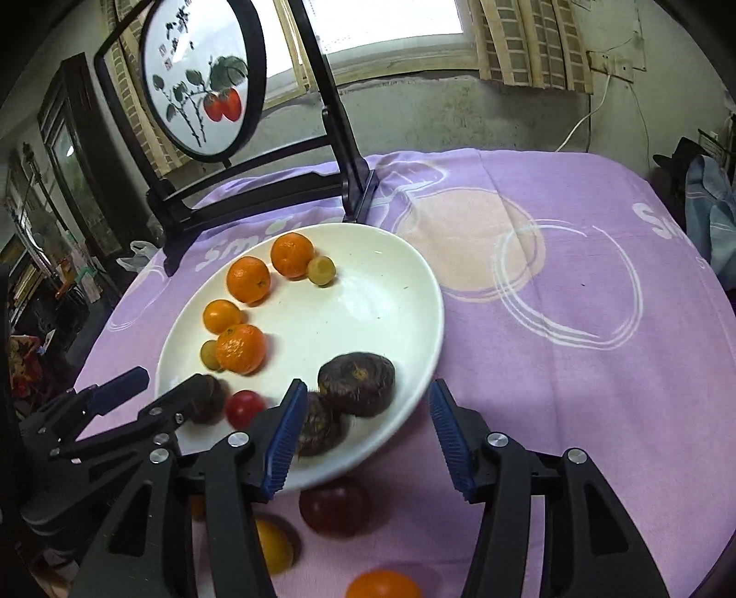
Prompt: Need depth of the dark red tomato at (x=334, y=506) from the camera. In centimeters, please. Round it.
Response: Around 12cm

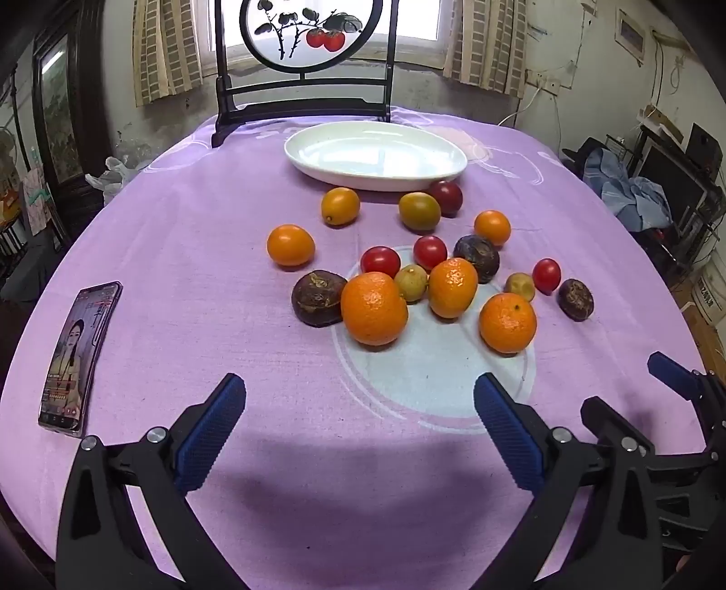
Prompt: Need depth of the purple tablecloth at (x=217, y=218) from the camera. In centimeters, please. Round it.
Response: Around 27cm

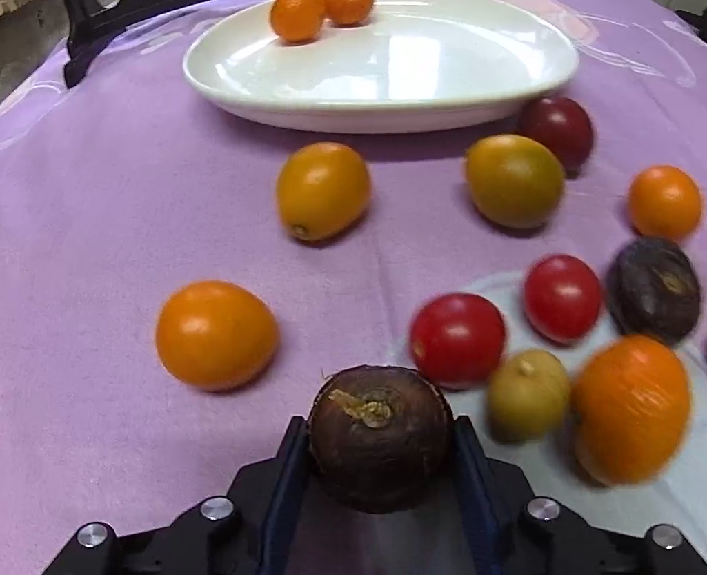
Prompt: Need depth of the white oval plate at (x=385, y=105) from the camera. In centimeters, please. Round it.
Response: Around 17cm

